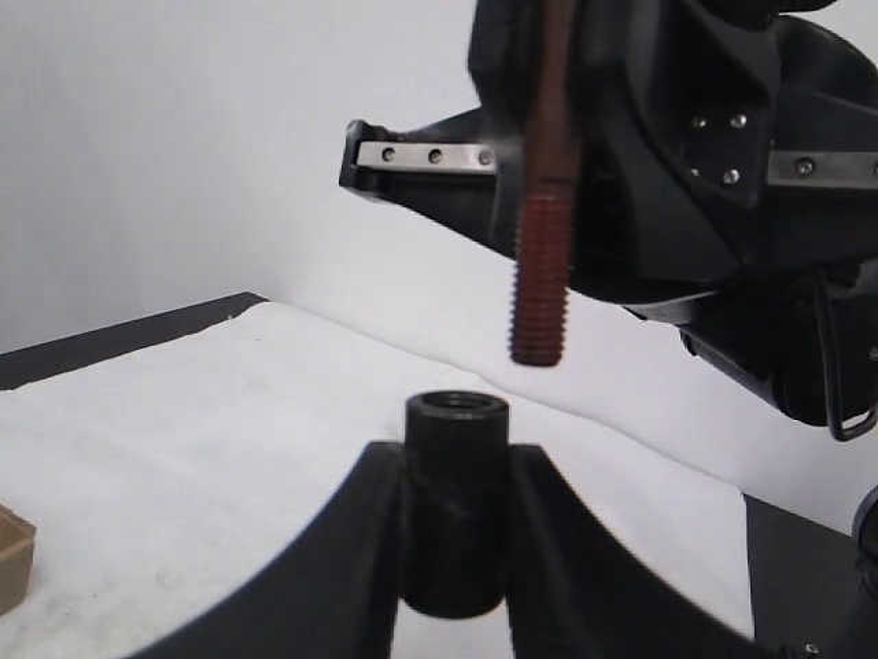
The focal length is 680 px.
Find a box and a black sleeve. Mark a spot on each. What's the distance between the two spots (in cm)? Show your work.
Box: at (11, 556), depth ~ 34.4 cm
Black sleeve: at (456, 527), depth ~ 10.4 cm
Difference in the image plane ~ 23.8 cm
Depth difference = 34.4 - 10.4 = 24.0 cm
Total distance = sqrt(difference in the image plane**2 + depth difference**2) = sqrt(23.8**2 + 24.0**2) = 33.8 cm
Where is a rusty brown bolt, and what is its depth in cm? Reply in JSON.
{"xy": [542, 275], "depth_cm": 10.8}
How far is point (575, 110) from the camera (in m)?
0.105
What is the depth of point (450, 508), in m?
0.104
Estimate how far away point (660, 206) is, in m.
0.129
